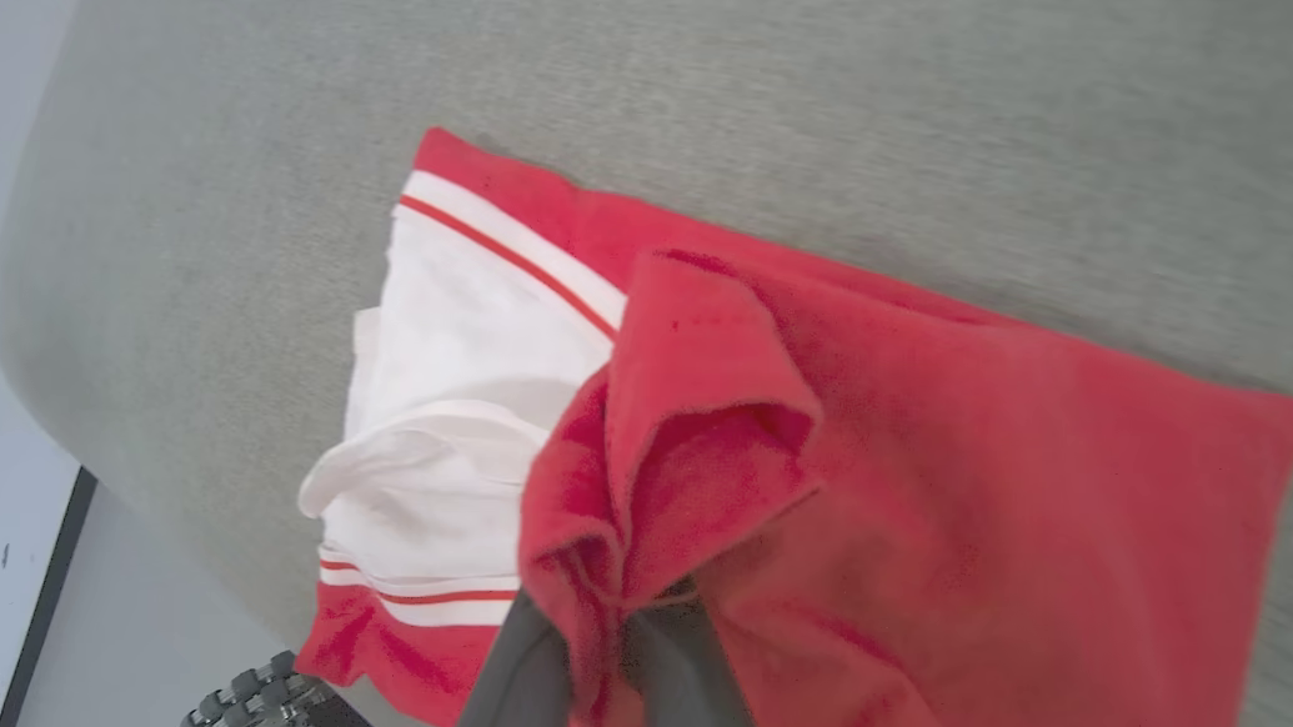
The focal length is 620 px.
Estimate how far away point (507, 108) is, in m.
0.22
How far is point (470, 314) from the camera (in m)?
0.20
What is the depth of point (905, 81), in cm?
16.9
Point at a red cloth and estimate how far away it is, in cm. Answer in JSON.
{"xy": [957, 501], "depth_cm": 13.7}
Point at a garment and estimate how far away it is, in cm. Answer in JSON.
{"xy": [480, 339], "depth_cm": 19.3}
